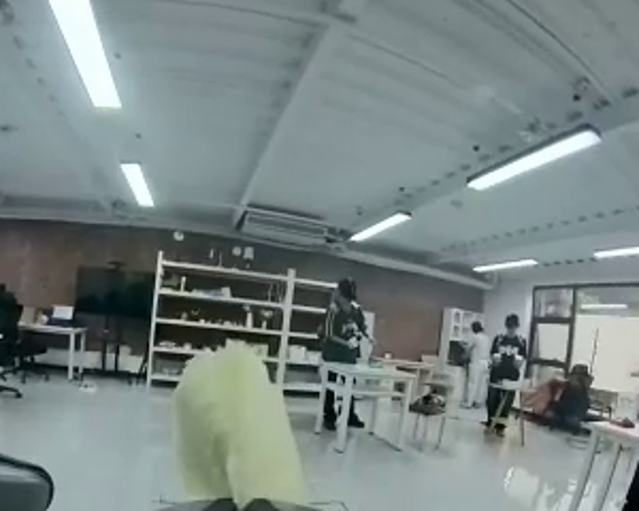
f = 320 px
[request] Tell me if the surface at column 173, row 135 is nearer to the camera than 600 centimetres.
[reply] yes
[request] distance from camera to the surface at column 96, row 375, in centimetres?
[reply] about 375.7 centimetres
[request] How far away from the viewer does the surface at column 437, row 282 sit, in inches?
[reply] about 230.9 inches
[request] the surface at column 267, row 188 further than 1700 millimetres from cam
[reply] yes
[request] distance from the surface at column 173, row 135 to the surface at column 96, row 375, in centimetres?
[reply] about 354.4 centimetres
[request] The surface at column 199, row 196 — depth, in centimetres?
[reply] about 435.7 centimetres
